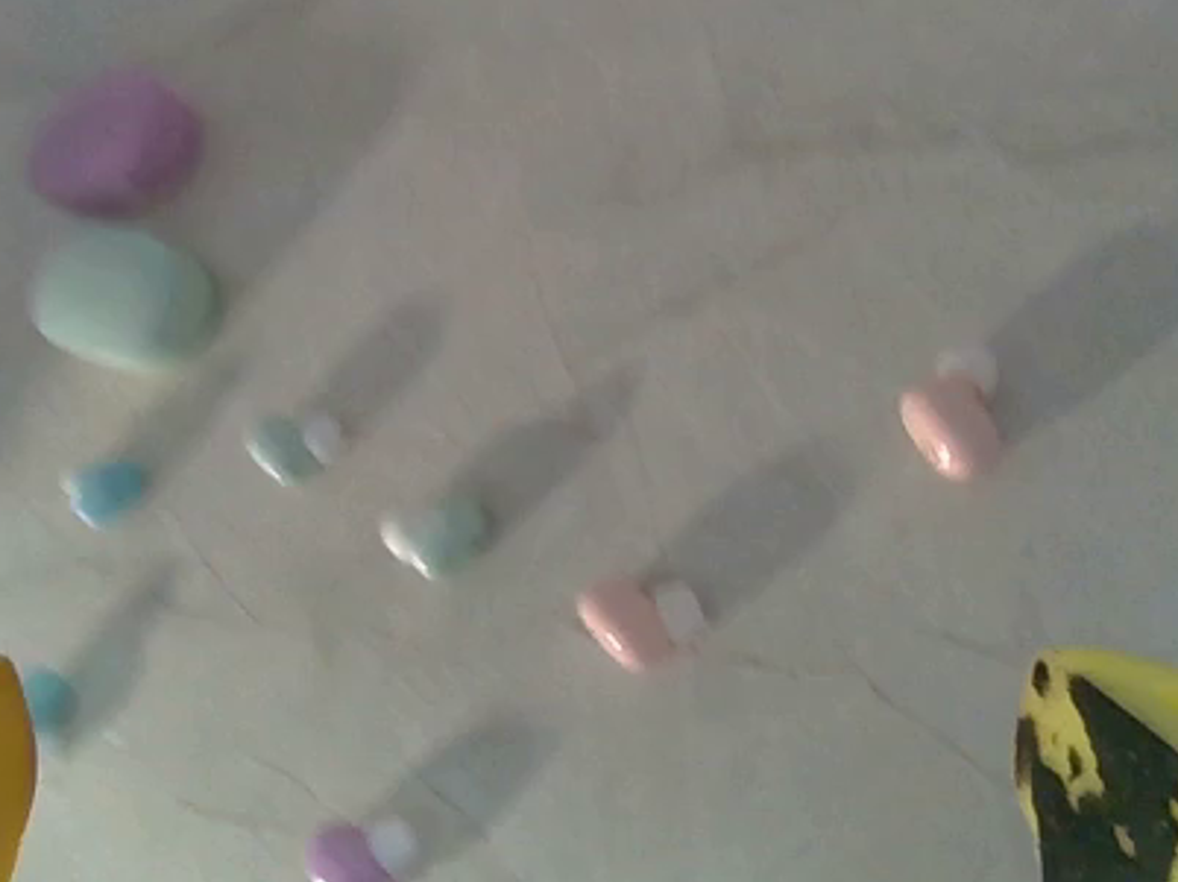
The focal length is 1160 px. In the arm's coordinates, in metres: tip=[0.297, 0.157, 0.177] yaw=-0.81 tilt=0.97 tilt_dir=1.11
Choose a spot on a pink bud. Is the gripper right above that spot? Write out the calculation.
Pink bud: at (947, 426)
Going straight down, the gripper lands at: (888, 762)
Gap right in the image: about 0.023 m
Gap up in the image: about 0.061 m
Image right, in the arm's axes = (cos(yaw), sin(yaw)) = (cos(-0.81), sin(-0.81)) = (0.689, -0.724)
Image up, in the arm's axes = (-sin(yaw), cos(yaw)) = (0.724, 0.689)
Move = gap right * image right + gap up * image up = 0.023 * (0.689, -0.724) + 0.061 * (0.724, 0.689) = (0.060, 0.025) m
Goal = tip + move = (0.297, 0.157) + (0.060, 0.025) = (0.357, 0.182) m
Length of the move = sqrt(0.060^2 + 0.025^2) = 0.065 m
Lined up (within 0.02 m)? 0.065 >= 0.02, so no
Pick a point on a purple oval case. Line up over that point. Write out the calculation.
Purple oval case: at (115, 142)
Going straight down, the gripper lands at: (888, 762)
Gap right in the image: about -0.209 m
Gap up in the image: about 0.187 m
Image right, in the arm's axes = (cos(yaw), sin(yaw)) = (cos(-0.81), sin(-0.81)) = (0.689, -0.724)
Image up, in the arm's axes = (-sin(yaw), cos(yaw)) = (0.724, 0.689)
Move = gap right * image right + gap up * image up = -0.209 * (0.689, -0.724) + 0.187 * (0.724, 0.689) = (-0.009, 0.280) m
Goal = tip + move = (0.297, 0.157) + (-0.009, 0.280) = (0.288, 0.437) m
Length of the move = sqrt((-0.009)^2 + 0.280^2) = 0.280 m
Already lined up (within 0.02 m)? 0.280 >= 0.02, so no
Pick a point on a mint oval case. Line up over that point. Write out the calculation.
Mint oval case: at (121, 300)
Going straight down, the gripper lands at: (888, 762)
Gap right in the image: about -0.198 m
Gap up in the image: about 0.130 m
Image right, in the arm's axes = (cos(yaw), sin(yaw)) = (cos(-0.81), sin(-0.81)) = (0.689, -0.724)
Image up, in the arm's axes = (-sin(yaw), cos(yaw)) = (0.724, 0.689)
Move = gap right * image right + gap up * image up = -0.198 * (0.689, -0.724) + 0.130 * (0.724, 0.689) = (-0.042, 0.233) m
Goal = tip + move = (0.297, 0.157) + (-0.042, 0.233) = (0.255, 0.390) m
Length of the move = sqrt((-0.042)^2 + 0.233^2) = 0.237 m
Already lined up (within 0.02 m)? 0.237 >= 0.02, so no
